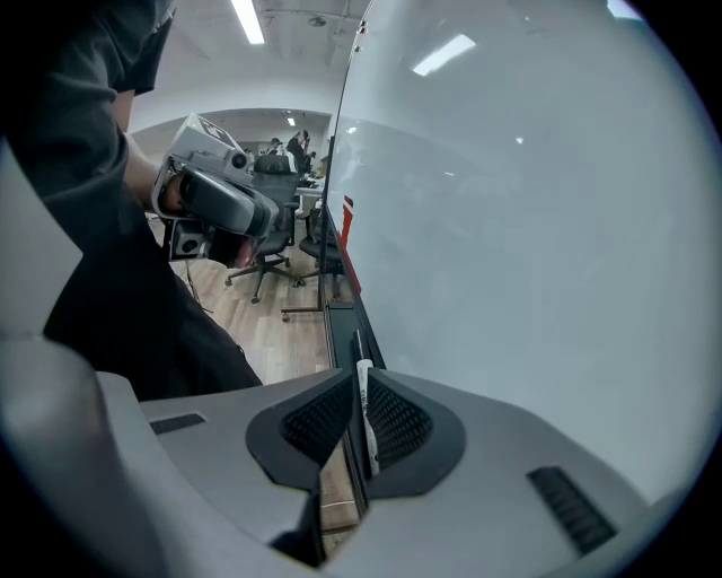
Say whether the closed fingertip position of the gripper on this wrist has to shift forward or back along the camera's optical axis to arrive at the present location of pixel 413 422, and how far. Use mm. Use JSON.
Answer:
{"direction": "back", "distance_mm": 45}

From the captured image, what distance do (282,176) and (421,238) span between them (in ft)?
5.09

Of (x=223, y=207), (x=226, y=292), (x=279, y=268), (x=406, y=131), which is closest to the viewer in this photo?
(x=223, y=207)

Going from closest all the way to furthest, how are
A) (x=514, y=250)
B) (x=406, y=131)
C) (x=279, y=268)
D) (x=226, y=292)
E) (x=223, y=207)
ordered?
(x=514, y=250), (x=223, y=207), (x=406, y=131), (x=226, y=292), (x=279, y=268)

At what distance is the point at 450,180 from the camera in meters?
0.09

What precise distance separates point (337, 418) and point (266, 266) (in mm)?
1459

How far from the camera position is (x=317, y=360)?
95.1 cm

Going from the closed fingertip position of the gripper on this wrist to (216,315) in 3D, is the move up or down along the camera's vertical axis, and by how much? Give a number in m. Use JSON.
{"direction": "down", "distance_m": 0.164}

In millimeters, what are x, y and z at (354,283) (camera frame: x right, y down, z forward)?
(-11, -3, 270)

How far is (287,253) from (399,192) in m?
1.80

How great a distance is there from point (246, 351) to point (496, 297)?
119.9 cm

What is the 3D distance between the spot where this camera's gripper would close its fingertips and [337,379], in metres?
0.02

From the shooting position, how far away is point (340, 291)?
137.1 cm

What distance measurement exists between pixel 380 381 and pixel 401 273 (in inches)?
3.63

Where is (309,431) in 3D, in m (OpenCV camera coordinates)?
(-0.024, 0.068, 0.064)

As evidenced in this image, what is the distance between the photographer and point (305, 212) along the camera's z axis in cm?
124.4

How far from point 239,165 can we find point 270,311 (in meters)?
1.19

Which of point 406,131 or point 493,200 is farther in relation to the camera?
point 406,131

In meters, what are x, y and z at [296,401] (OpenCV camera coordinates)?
(-0.027, 0.048, 0.061)

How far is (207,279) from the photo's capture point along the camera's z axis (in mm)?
1256

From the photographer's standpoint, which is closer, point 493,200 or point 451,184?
point 493,200

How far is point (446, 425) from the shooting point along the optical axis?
4.7 cm

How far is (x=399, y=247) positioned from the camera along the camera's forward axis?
151mm

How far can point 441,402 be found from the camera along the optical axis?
0.06 metres

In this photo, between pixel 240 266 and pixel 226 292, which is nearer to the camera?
pixel 240 266

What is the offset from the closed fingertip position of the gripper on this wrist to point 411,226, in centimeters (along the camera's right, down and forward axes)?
(4.8, -10.2, 2.7)

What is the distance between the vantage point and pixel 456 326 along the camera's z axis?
3.50 inches
